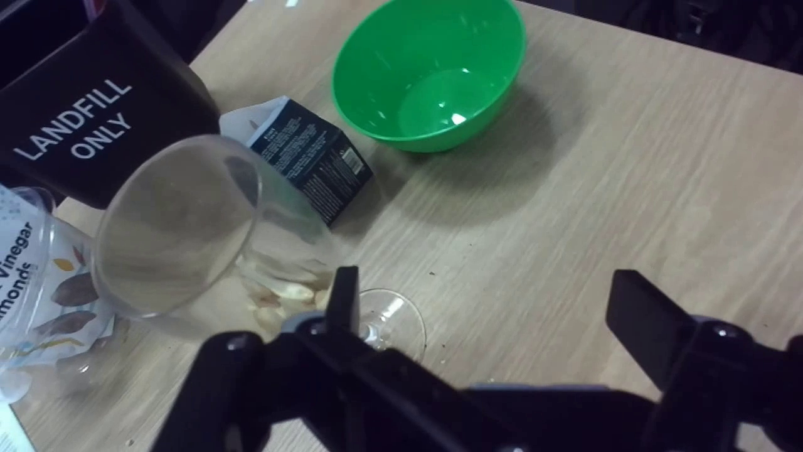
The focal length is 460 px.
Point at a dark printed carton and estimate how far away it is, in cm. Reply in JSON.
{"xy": [313, 164], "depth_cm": 35.6}
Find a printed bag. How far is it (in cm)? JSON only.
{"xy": [69, 289], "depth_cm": 39.5}
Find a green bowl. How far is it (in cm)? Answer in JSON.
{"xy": [433, 82], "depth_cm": 42.5}
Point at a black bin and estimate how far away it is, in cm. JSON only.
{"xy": [95, 119], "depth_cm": 40.5}
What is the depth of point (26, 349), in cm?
37.7
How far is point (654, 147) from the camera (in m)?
0.331
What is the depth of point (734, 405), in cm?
8.3
